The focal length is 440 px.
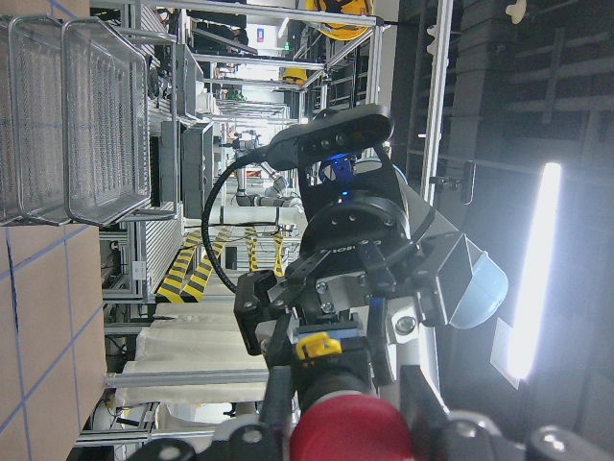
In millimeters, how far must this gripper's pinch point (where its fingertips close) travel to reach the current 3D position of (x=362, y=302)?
78

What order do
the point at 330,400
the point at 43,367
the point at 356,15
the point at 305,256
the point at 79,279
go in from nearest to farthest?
the point at 330,400, the point at 305,256, the point at 43,367, the point at 79,279, the point at 356,15

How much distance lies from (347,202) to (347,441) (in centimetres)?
17.5

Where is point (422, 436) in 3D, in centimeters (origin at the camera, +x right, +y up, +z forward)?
(3.1, -5.6, 12.2)

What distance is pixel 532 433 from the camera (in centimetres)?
10.9

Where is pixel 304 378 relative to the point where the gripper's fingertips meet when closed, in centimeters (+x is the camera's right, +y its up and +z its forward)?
(-1.4, 0.4, 0.3)

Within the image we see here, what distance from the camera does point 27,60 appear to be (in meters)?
0.587

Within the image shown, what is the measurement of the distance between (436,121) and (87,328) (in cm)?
111.4

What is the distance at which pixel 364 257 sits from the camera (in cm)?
24.1

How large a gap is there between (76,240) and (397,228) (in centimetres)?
99.6

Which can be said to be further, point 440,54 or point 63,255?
point 440,54

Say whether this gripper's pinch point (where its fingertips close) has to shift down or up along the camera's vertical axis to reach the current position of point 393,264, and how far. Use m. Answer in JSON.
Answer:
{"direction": "up", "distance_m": 0.040}

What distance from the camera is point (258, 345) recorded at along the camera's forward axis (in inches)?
9.74

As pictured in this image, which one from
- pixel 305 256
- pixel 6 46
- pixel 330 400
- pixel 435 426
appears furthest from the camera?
pixel 6 46

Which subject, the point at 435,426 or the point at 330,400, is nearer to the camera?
the point at 435,426

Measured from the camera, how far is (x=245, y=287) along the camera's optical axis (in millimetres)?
265

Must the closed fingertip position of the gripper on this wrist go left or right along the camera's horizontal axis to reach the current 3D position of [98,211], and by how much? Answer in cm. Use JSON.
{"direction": "left", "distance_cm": 33.5}

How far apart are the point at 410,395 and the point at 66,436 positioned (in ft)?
3.751

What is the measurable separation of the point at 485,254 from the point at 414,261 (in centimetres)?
21.5

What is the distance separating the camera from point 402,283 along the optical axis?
22.2cm

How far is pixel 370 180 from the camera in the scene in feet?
1.000

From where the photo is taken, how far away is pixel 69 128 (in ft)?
1.840

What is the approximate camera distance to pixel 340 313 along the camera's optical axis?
0.238 meters

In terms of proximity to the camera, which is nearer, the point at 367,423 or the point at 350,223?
the point at 367,423

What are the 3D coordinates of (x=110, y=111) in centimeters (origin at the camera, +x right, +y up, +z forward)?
(-34.7, 21.0, 77.7)

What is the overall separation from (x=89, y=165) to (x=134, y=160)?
0.744 feet

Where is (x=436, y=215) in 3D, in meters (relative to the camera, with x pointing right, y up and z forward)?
(0.120, 0.016, 0.422)
